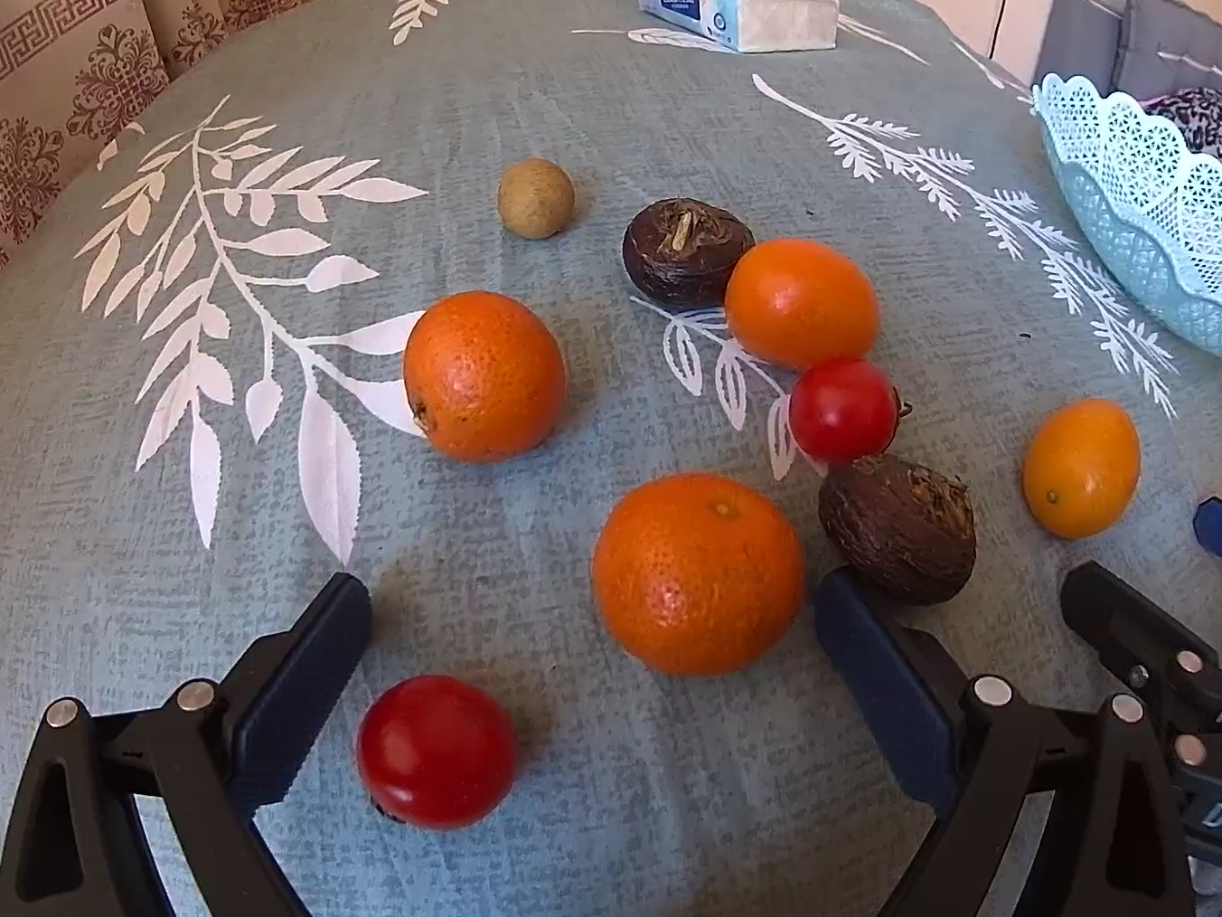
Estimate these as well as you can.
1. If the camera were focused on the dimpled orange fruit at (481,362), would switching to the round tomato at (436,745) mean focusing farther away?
no
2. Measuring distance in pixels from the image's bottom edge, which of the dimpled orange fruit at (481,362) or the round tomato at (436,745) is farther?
the dimpled orange fruit
